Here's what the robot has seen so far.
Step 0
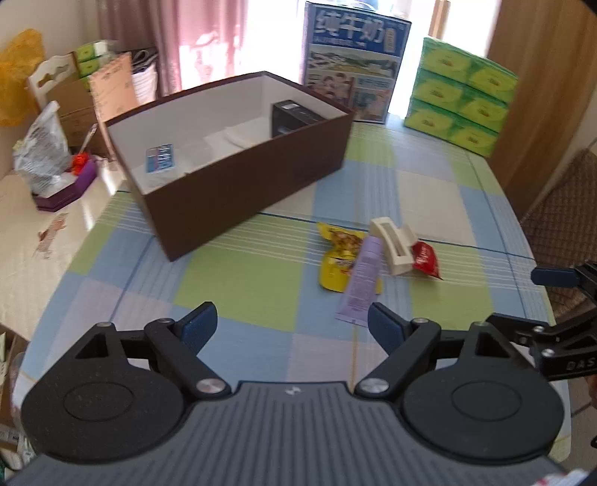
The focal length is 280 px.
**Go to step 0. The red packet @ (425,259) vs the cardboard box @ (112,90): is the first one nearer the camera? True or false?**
true

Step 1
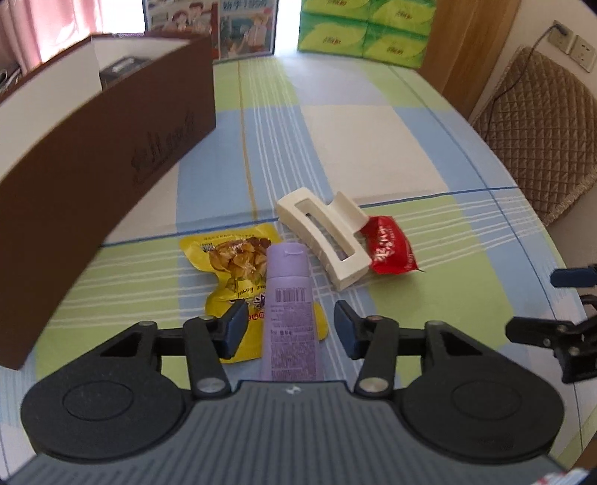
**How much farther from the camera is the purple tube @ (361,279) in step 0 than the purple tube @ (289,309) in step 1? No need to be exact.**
17 centimeters

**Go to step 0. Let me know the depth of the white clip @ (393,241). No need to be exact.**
38 centimeters

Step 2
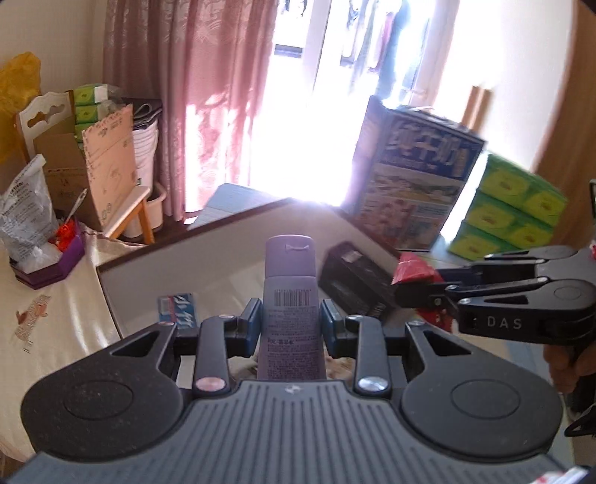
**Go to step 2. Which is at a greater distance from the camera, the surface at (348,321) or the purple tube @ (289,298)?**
the purple tube @ (289,298)

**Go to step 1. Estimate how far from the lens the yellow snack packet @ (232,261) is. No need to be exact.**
19 centimeters

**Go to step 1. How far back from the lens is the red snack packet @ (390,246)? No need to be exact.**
20 centimeters

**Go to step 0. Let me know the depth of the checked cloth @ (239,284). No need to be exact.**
33 centimeters

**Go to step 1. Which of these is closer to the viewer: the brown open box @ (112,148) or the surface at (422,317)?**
the brown open box @ (112,148)

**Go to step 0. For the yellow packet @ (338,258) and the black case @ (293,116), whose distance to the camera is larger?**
the black case

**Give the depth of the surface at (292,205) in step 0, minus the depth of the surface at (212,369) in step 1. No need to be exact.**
36 centimeters

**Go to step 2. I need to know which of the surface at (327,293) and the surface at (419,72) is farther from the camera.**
the surface at (419,72)

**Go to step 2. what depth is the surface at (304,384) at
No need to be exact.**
6 centimeters

